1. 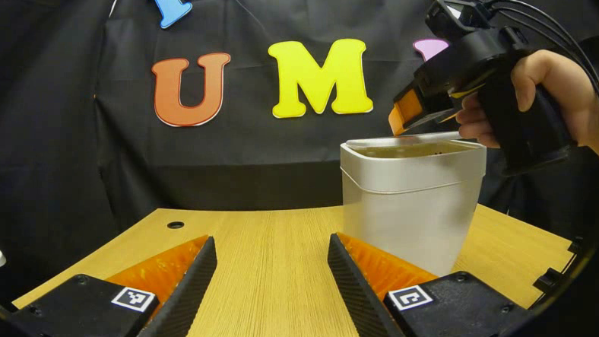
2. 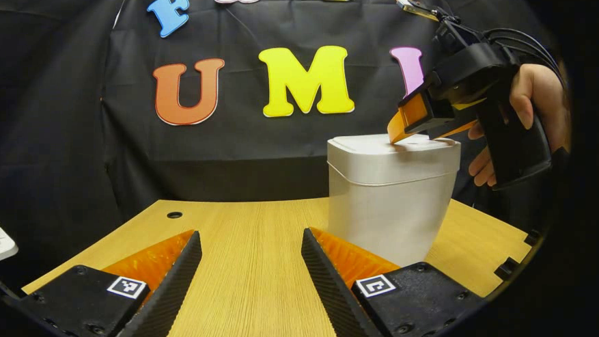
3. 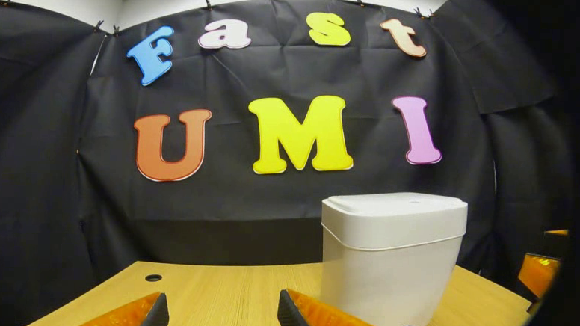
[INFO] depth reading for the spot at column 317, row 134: 77.7 cm
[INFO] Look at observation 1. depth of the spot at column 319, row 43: 70.1 cm
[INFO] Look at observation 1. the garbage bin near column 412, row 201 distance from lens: 25.3 cm
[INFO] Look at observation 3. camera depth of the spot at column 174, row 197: 67.3 cm
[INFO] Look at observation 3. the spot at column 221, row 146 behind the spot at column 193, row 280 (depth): 22.4 cm
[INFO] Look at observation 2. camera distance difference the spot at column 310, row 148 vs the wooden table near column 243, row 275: 35.8 cm
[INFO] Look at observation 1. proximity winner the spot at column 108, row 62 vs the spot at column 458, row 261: The spot at column 458, row 261
